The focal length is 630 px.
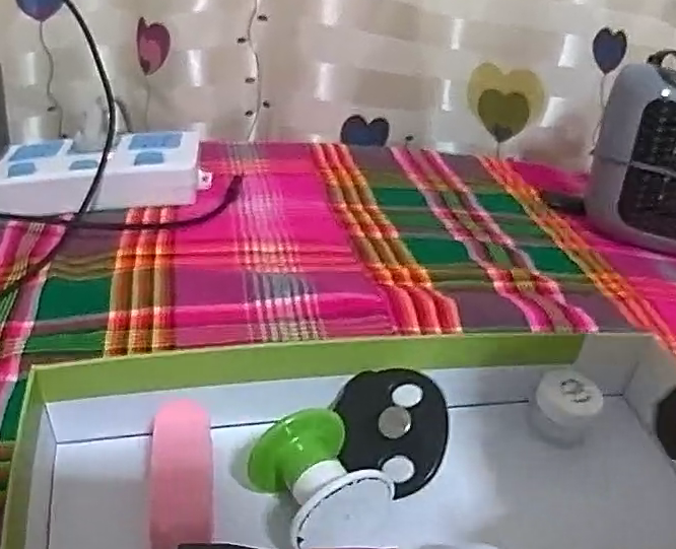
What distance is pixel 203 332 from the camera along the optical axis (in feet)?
0.863

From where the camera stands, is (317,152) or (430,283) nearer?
(430,283)

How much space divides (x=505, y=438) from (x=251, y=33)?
38.1 centimetres

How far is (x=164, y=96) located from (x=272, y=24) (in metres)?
0.101

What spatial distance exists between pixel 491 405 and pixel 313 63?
1.152ft

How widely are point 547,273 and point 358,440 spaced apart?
20.6 cm

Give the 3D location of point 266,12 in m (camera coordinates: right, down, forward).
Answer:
(-0.055, -0.212, 0.466)

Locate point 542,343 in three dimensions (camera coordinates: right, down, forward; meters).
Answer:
(0.077, 0.024, 0.229)

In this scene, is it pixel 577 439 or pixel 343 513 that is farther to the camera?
pixel 577 439

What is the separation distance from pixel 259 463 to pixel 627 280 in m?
0.288

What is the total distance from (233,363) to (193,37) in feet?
1.171

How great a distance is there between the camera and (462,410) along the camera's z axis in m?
0.233

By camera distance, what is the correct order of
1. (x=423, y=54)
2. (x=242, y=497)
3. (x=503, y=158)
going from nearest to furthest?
(x=242, y=497)
(x=423, y=54)
(x=503, y=158)

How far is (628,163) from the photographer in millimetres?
385

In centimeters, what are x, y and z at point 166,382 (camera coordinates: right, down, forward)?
(-5.5, 3.3, 19.6)

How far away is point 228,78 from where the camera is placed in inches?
19.33

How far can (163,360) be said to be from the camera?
0.192 metres

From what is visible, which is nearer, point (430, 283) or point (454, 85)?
point (430, 283)

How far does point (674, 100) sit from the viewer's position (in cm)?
36.1

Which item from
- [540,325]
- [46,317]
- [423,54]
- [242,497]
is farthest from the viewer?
[423,54]

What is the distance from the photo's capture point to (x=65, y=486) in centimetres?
18.2

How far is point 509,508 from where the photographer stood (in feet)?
0.638

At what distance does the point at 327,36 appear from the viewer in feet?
1.593
